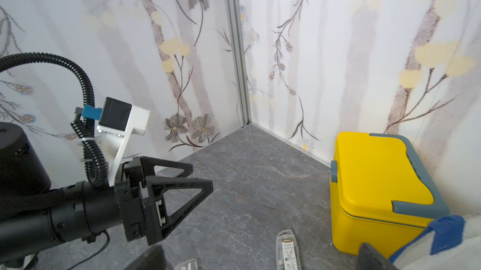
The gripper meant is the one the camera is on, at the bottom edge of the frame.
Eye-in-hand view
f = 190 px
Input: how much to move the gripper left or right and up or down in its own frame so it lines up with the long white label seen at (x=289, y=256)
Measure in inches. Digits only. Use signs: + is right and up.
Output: (2.6, -10.9)
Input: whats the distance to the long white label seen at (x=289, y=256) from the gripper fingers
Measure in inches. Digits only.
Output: 13.6
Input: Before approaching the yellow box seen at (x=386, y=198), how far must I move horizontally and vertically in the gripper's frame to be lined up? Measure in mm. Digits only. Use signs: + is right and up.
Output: (217, -128)
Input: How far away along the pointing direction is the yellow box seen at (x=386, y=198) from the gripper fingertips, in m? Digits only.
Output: 0.193
